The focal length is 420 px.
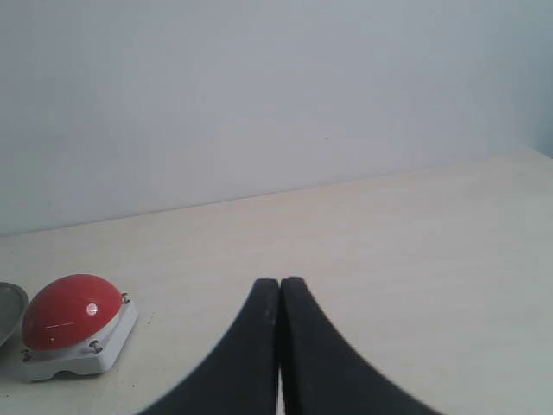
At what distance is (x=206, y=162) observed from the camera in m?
0.671

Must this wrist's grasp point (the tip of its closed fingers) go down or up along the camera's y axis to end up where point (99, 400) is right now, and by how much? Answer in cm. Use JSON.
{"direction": "down", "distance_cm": 14.6}

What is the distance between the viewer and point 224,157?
0.668 m

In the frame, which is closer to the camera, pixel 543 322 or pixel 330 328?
pixel 330 328

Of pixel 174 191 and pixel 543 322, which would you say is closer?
pixel 543 322

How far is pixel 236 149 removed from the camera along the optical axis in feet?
2.172

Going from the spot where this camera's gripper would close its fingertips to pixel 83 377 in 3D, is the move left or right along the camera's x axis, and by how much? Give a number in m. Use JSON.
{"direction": "left", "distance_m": 0.179}

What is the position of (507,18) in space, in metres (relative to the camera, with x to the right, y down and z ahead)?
(0.321, -0.240, 0.593)

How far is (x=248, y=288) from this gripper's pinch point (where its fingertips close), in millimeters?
373

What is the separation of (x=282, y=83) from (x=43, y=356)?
0.441 metres

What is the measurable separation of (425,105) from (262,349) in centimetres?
63.2

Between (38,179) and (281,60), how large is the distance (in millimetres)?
416

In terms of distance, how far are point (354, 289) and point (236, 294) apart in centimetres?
13.1

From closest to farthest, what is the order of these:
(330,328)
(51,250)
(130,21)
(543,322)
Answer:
(330,328) < (543,322) < (130,21) < (51,250)

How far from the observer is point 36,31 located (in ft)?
1.860

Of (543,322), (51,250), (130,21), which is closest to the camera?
(543,322)

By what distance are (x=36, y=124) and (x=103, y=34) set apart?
171 millimetres

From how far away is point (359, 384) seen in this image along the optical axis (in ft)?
0.225

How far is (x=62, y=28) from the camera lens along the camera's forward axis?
567mm

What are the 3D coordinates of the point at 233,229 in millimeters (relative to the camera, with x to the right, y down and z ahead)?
(-59, 53, 611)

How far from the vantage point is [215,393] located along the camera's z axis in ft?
0.217

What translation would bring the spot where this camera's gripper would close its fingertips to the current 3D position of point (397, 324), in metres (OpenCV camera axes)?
(0.112, 0.089, 0.278)

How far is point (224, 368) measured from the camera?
7.4cm

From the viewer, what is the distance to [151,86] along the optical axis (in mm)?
609

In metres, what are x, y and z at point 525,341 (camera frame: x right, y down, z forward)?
(0.209, 0.125, 0.359)

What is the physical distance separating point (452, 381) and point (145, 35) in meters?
0.533

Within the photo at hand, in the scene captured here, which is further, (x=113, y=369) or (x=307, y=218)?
(x=307, y=218)
